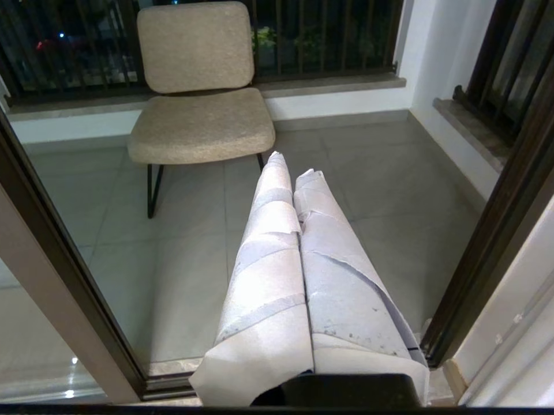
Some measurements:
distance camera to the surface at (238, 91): 1.87 m
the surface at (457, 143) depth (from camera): 1.92 m
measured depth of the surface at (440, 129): 2.05 m
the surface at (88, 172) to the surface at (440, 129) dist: 1.93 m
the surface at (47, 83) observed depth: 2.05 m
